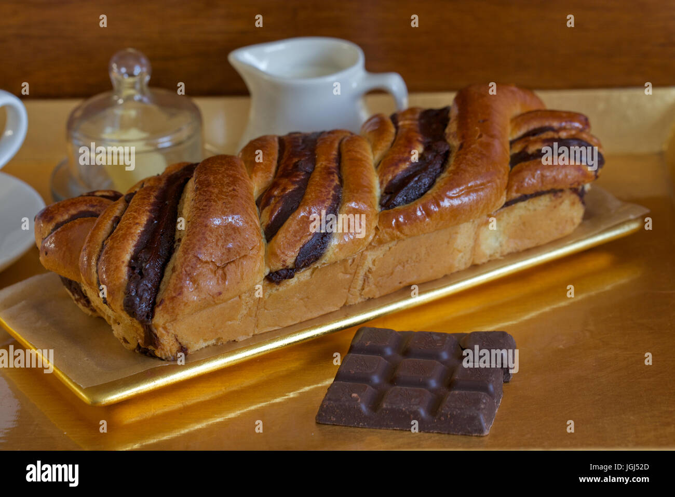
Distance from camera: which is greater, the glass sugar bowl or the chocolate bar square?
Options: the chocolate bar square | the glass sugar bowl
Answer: the glass sugar bowl
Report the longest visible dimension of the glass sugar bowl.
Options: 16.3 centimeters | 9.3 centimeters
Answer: 9.3 centimeters
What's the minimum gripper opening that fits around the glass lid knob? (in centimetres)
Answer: 2.4 centimeters
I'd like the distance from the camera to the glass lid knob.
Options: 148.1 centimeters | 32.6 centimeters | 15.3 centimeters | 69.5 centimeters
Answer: 69.5 centimeters
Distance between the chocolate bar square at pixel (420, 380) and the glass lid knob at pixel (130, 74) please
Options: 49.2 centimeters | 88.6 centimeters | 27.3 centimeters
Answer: 27.3 centimeters
